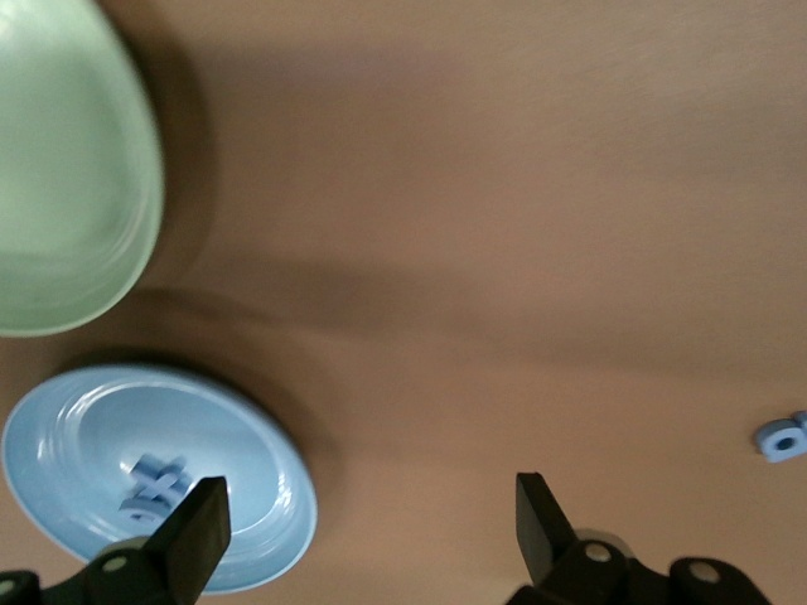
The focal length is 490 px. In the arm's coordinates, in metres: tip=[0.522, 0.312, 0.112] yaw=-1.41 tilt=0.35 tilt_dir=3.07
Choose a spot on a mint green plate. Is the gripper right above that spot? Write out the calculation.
Mint green plate: pixel (80, 141)
Spot straight below the gripper: (402, 317)
Gap right in the image ≈ -0.151 m
Gap up in the image ≈ 0.095 m
Image right, in the arm's axes = (cos(yaw), sin(yaw)) = (cos(-1.41), sin(-1.41)) = (0.160, -0.987)
Image up, in the arm's axes = (-sin(yaw), cos(yaw)) = (0.987, 0.160)
Move = gap right * image right + gap up * image up = -0.151 * (0.160, -0.987) + 0.095 * (0.987, 0.160) = (0.070, 0.164) m
Goal = tip + move = (0.522, 0.312) + (0.070, 0.164) = (0.592, 0.476) m
Length of the move = sqrt(0.070^2 + 0.164^2) = 0.178 m
Lined up (within 0.02 m)? 0.178 >= 0.02, so no
